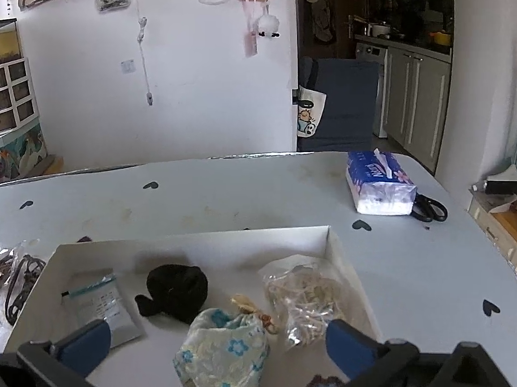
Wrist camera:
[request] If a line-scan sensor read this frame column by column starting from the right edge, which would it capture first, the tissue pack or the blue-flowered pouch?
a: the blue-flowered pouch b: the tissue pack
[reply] b
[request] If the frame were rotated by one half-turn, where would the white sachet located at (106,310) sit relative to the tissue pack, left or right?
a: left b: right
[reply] b
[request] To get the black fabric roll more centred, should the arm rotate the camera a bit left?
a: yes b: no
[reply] a
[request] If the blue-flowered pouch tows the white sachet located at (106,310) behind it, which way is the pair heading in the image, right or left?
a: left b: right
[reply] b
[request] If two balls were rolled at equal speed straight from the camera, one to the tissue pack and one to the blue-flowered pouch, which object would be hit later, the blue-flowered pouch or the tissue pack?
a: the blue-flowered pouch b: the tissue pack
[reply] b
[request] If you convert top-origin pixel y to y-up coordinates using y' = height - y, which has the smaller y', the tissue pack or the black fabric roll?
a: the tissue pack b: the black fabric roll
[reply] b
